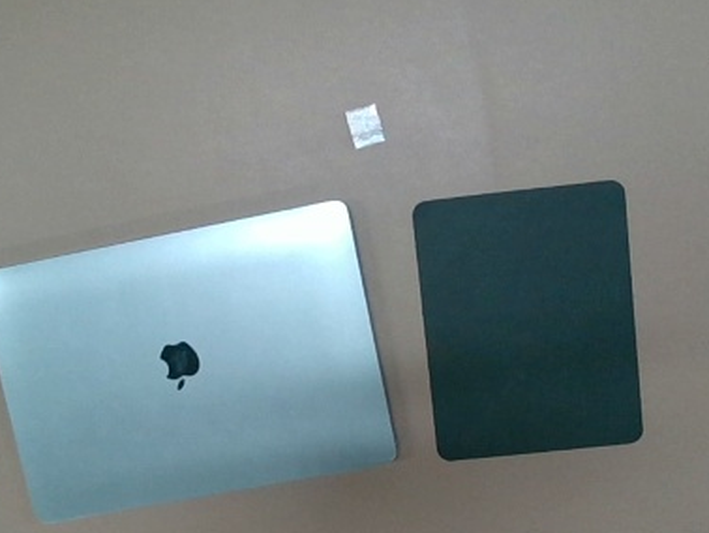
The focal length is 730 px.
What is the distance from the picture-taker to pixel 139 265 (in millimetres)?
573

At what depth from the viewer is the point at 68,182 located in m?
0.583

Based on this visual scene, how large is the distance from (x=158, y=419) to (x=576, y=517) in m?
0.344

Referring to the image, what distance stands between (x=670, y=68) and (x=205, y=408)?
44.3 cm

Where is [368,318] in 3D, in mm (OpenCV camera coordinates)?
(11, 40, 564)

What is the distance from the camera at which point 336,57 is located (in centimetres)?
56.1

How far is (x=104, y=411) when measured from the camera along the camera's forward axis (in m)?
0.583

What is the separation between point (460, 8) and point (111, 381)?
398 millimetres

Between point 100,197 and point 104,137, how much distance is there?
1.86 inches

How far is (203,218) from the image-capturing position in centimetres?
57.8

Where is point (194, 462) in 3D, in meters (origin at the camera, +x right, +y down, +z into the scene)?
(-0.129, 0.158, 0.582)

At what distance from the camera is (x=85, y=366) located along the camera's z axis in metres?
0.581

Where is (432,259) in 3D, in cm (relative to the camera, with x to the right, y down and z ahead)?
(6.1, -0.5, 56.7)

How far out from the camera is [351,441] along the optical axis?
57.2 centimetres

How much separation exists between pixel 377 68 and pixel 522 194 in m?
0.147

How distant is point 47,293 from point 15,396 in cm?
9.0

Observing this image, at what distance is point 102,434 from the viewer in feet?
1.920

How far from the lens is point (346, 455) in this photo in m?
0.573
